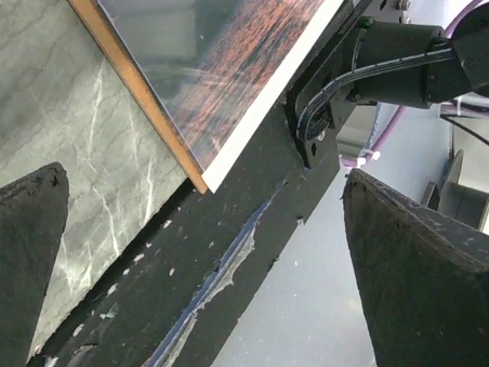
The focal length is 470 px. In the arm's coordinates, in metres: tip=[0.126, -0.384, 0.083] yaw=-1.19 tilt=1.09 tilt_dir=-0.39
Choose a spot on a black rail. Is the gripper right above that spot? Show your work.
Black rail: pixel (233, 235)
Where the gripper would land: (73, 141)
Offset right in the picture ≈ 0.113 m
Offset up in the picture ≈ -0.083 m
Picture right, in the arm's axes = (cos(yaw), sin(yaw)) = (cos(-1.19), sin(-1.19)) = (0.372, -0.928)
Picture up, in the arm's axes = (-sin(yaw), cos(yaw)) = (0.928, 0.372)
Move = offset right × picture right + offset up × picture up = 0.113 × (0.372, -0.928) + (-0.083) × (0.928, 0.372) = (-0.035, -0.136) m
New position = tip + move = (0.126, -0.384) + (-0.035, -0.136) = (0.091, -0.520) m
Length of the move = √((-0.035)² + (-0.136)²) = 0.140 m
Lined up (within 0.02 m)? 0.140 ≥ 0.02, so no
